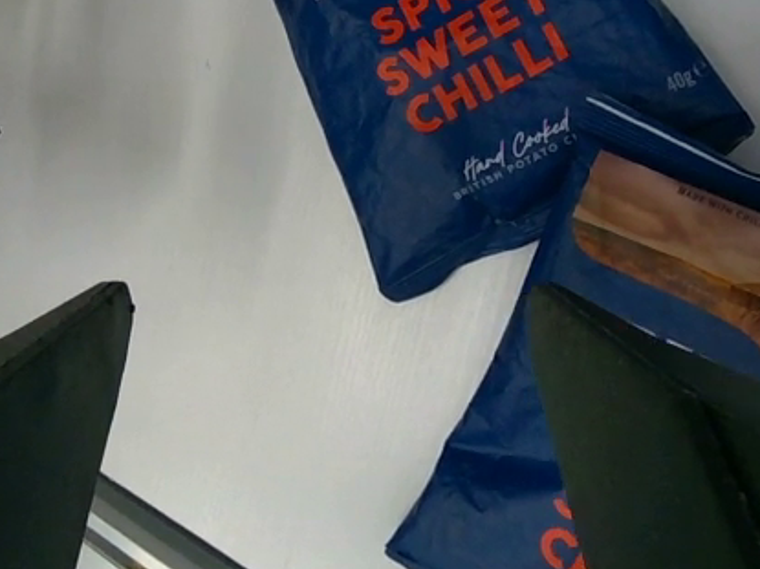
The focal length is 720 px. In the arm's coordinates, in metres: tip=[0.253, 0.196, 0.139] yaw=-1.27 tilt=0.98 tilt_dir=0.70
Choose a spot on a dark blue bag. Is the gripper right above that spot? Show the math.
Dark blue bag: pixel (731, 262)
Where the gripper would land: (502, 257)
Offset right in the image ≈ 0.074 m
Offset up in the image ≈ 0.002 m
Image right, in the arm's axes = (cos(yaw), sin(yaw)) = (cos(-1.27), sin(-1.27)) = (0.296, -0.955)
Image up, in the arm's axes = (-sin(yaw), cos(yaw)) = (0.955, 0.296)
Move = offset right × image right + offset up × image up = 0.074 × (0.296, -0.955) + 0.002 × (0.955, 0.296) = (0.024, -0.070) m
New position = tip + move = (0.253, 0.196) + (0.024, -0.070) = (0.277, 0.126) m
Distance to move = √(0.024² + (-0.070)²) = 0.074 m
Lined up (within 0.02 m)? 0.074 ≥ 0.02, so no
